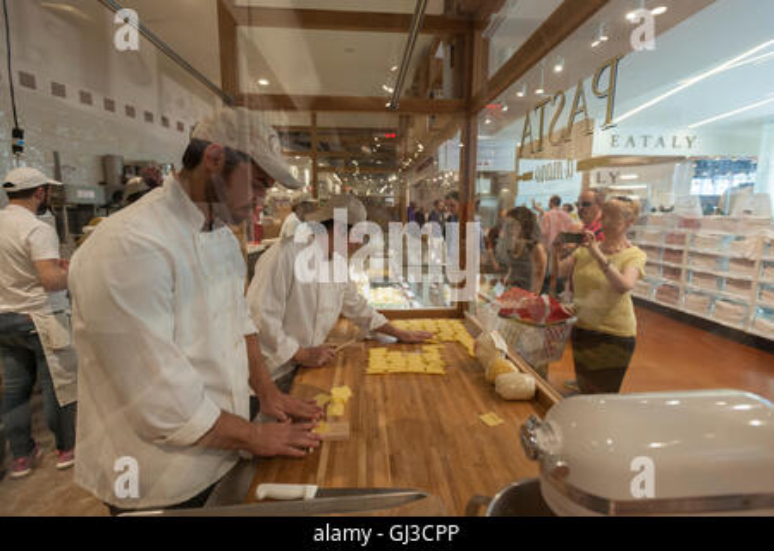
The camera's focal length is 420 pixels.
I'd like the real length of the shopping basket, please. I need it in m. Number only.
0.40
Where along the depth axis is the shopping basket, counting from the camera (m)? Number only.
1.86
